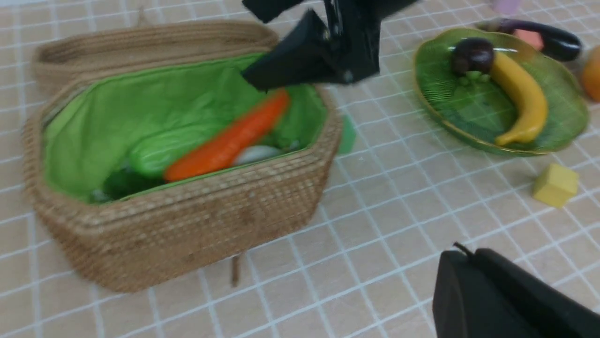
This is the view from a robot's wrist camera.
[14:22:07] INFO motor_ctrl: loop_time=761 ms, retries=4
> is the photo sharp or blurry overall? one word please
blurry
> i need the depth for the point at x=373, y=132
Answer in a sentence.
It's about 22.4 inches away.
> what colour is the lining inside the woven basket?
bright green
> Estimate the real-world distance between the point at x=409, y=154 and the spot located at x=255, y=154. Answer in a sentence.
My estimate is 8.7 inches.
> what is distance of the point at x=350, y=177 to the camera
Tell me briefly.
Maybe 20.4 inches.
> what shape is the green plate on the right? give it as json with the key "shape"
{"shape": "round"}
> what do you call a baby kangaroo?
a joey
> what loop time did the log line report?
the log line reported a loop time of 761 ms.
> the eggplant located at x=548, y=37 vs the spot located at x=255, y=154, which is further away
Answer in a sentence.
That would be the eggplant.
